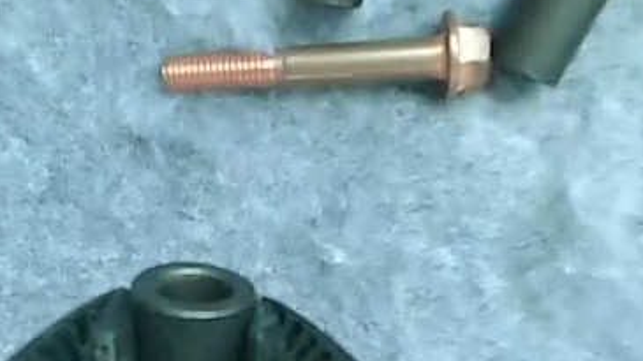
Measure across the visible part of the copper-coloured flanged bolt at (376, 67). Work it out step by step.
Actual size ≈ 6.7 cm
Edges: (198, 91), (490, 52)
Apparent size = √((490 − 198)² + (91 − 52)²) = 295 px
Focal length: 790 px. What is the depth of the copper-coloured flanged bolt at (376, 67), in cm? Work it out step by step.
Depth = focal length × actual size / apparent size = 790 × 6.7 / 295 = 17.9 cm
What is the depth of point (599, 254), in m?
0.199
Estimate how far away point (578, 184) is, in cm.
19.4
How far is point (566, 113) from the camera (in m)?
0.189
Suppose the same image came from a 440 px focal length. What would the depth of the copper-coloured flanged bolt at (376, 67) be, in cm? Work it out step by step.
Depth = focal length × actual size / apparent size = 440 × 6.7 / 295 = 10.0 cm
